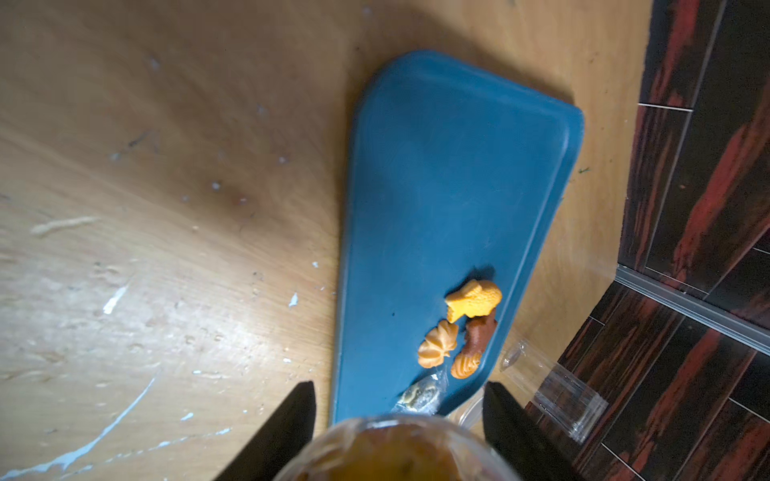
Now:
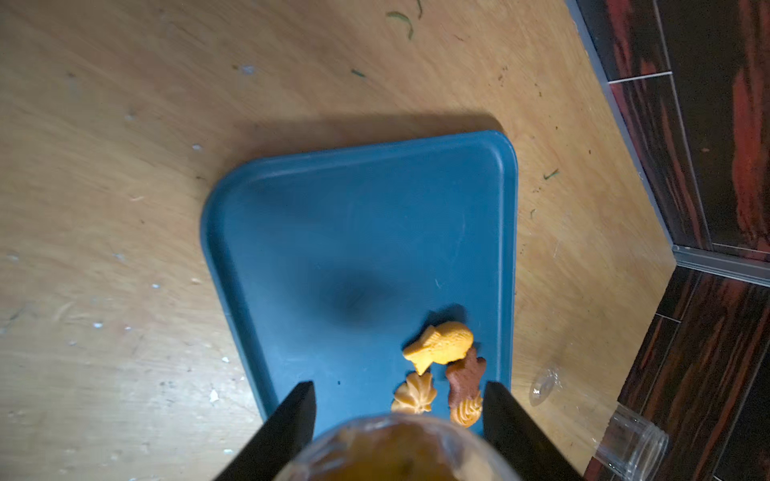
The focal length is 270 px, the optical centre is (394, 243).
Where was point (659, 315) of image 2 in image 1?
[591, 317]
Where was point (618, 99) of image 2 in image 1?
[638, 121]
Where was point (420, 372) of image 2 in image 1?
[452, 320]
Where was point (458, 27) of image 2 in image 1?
out of view
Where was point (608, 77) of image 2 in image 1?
[640, 98]
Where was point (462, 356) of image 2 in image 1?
[487, 313]
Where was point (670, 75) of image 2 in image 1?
[690, 113]
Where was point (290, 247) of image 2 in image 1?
[404, 163]
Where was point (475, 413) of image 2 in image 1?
[475, 366]
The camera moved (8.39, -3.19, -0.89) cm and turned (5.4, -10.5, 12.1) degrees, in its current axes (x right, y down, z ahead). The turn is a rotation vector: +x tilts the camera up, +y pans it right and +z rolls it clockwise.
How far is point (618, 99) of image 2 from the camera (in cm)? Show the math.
In image 1: (638, 121)
Lens distortion: small, but non-square pixels can throw off triangulation
Depth by eye ≈ 32.9 cm
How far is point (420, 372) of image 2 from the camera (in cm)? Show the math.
In image 1: (452, 320)
Lens distortion: small, but non-square pixels can throw off triangulation
Depth by eye ≈ 21.9 cm
